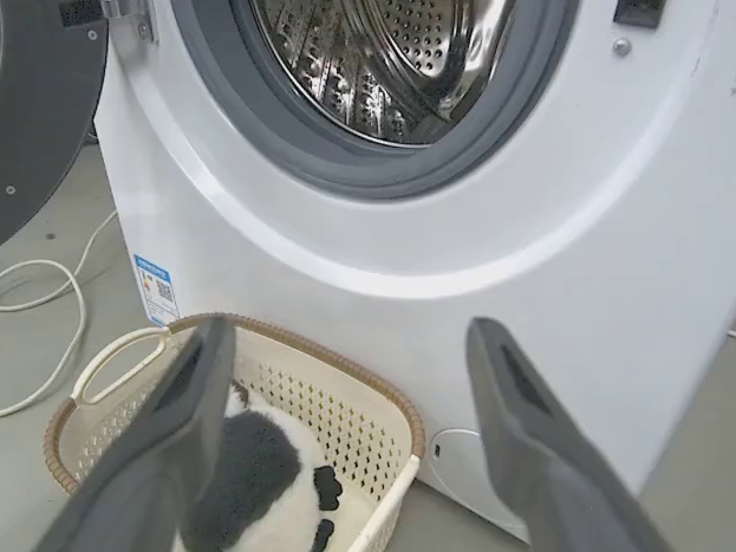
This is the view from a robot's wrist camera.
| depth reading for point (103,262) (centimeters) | 94.3 |
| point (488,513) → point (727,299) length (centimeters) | 31.6 |
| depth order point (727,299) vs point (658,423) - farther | point (658,423) |
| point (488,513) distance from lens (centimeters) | 54.6 |
